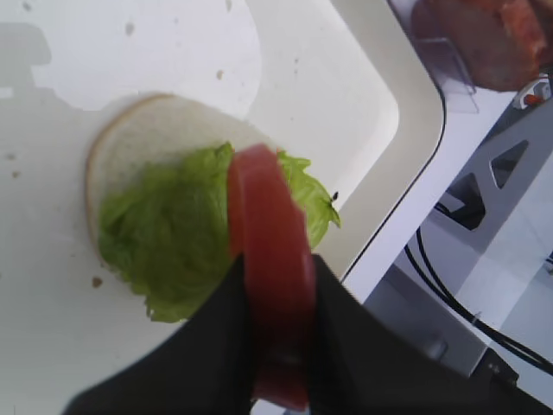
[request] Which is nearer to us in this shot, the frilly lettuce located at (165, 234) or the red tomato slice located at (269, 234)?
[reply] The red tomato slice is closer to the camera.
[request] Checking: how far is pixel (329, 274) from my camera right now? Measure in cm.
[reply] Looks like 10.2cm.
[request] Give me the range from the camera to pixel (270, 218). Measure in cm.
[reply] Around 9.9cm.
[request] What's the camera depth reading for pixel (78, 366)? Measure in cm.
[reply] Approximately 18.6cm.
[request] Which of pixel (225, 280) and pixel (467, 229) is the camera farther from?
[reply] Pixel (467, 229) is further.
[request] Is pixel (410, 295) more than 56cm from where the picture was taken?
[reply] Nope
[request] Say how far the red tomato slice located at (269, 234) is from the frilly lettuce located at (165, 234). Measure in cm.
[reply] About 7.1cm.
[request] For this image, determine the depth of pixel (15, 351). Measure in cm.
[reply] It's roughly 17.0cm from the lens.
